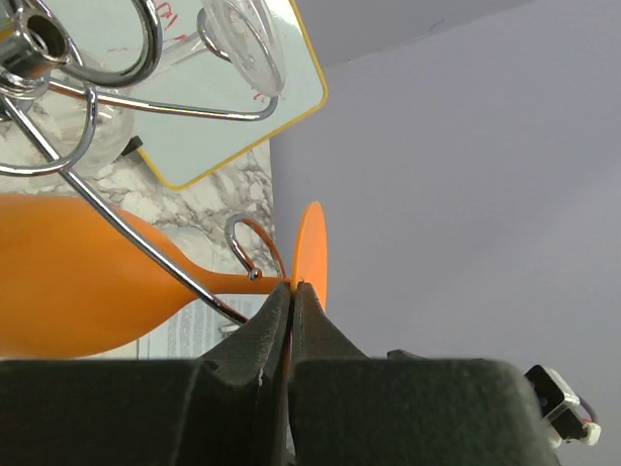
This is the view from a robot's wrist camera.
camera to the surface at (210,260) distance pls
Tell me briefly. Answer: From the lens, the surface at (210,260) is about 674 mm away.
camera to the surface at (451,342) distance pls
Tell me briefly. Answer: From the lens, the surface at (451,342) is about 754 mm away.
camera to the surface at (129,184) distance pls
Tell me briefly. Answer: From the lens, the surface at (129,184) is about 540 mm away.
